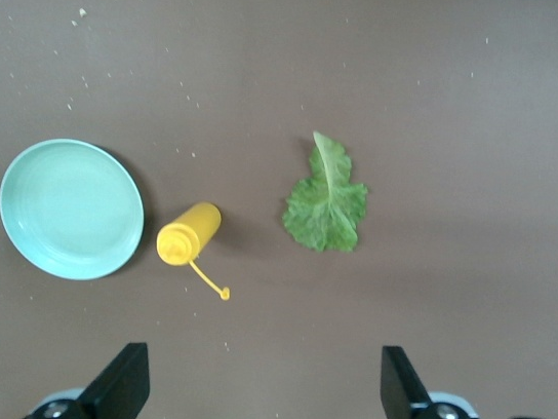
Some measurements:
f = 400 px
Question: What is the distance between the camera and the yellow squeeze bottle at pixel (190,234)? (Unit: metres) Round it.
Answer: 0.44 metres.

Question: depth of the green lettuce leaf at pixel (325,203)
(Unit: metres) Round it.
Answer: 0.55 metres.

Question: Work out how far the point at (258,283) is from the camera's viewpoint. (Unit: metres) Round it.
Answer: 0.60 metres.

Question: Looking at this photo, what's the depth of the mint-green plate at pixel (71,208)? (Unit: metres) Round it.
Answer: 0.58 metres.

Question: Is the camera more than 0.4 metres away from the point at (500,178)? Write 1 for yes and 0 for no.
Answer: 1

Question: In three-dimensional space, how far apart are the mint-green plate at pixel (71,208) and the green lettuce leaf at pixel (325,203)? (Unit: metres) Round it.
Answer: 0.36 metres.

